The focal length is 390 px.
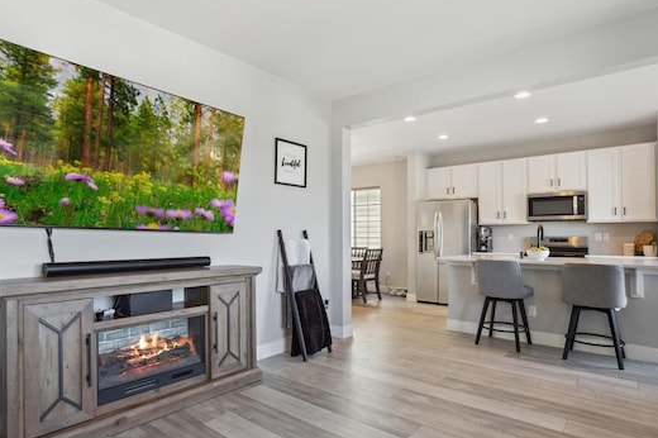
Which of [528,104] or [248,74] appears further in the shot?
[528,104]

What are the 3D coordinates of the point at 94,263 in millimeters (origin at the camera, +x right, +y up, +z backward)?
(-1409, -269, -2226)

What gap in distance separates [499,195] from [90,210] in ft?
19.7

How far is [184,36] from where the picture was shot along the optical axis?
2998 millimetres

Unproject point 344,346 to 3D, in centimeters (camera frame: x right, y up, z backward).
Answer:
(16, -132, -402)

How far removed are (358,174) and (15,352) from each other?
7.12 m

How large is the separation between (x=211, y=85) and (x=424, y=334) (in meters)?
3.48

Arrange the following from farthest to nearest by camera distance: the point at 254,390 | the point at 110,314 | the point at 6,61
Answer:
the point at 254,390 → the point at 110,314 → the point at 6,61

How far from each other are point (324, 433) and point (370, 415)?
1.23ft

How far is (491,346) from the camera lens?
413 centimetres

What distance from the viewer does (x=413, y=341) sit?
167 inches

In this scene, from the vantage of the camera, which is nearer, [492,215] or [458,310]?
[458,310]

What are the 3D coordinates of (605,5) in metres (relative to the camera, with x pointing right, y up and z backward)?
(1.84, 1.42, -2.80)

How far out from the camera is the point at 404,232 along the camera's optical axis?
7.69 m

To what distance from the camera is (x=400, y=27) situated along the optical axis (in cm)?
296

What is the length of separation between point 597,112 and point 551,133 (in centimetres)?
99

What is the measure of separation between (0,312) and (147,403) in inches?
38.6

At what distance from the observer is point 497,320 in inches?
178

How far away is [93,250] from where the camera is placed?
94.7 inches

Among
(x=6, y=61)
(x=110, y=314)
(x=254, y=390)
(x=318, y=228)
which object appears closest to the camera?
(x=6, y=61)

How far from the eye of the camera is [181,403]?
2444 mm

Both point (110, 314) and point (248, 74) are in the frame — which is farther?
point (248, 74)

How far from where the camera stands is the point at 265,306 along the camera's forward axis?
143 inches
